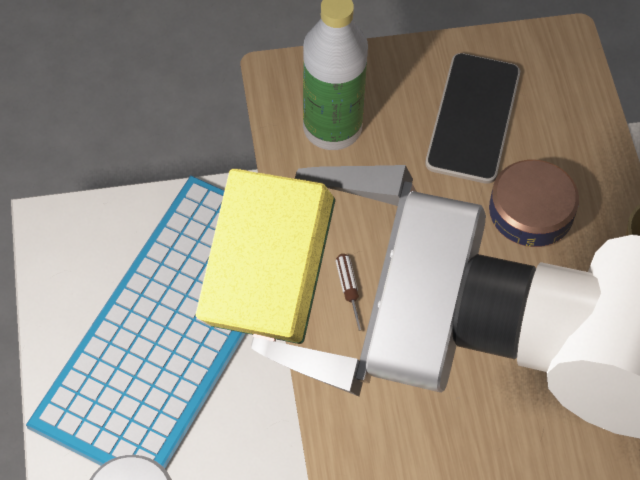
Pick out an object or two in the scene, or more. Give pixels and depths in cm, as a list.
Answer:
- bottle (334, 77): 133.4 cm
- sponge (266, 255): 93.5 cm

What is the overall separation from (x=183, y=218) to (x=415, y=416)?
299 mm

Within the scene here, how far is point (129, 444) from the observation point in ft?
4.132

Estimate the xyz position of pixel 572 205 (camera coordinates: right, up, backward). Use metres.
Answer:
(0.245, 0.034, -1.371)

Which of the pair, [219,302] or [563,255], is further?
[563,255]

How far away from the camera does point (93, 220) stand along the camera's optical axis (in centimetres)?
139.8

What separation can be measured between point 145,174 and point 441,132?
0.918 metres

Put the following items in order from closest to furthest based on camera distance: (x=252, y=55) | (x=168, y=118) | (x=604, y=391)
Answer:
(x=604, y=391) → (x=252, y=55) → (x=168, y=118)

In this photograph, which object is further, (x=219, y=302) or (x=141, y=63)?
(x=141, y=63)

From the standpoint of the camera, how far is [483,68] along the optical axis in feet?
4.874

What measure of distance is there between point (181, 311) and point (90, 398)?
0.388ft

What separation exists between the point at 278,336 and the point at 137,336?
409 millimetres

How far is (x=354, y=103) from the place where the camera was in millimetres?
1382

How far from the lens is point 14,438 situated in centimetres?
203.8

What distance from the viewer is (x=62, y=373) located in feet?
4.253

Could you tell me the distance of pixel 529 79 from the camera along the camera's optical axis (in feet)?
4.886

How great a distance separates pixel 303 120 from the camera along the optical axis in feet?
4.719

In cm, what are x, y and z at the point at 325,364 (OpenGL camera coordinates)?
(0.4, -8.1, -91.9)
